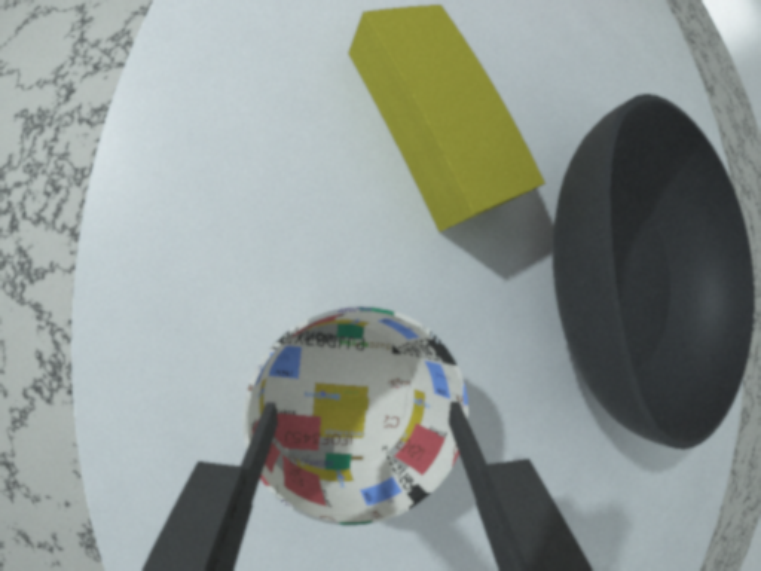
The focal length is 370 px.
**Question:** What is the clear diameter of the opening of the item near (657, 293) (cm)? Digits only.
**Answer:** 24.6

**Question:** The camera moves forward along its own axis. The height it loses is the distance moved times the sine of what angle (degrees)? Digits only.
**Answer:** 73

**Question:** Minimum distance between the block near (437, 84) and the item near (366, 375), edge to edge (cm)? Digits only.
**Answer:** 6.6

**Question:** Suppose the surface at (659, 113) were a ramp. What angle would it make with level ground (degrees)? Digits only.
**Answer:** 87

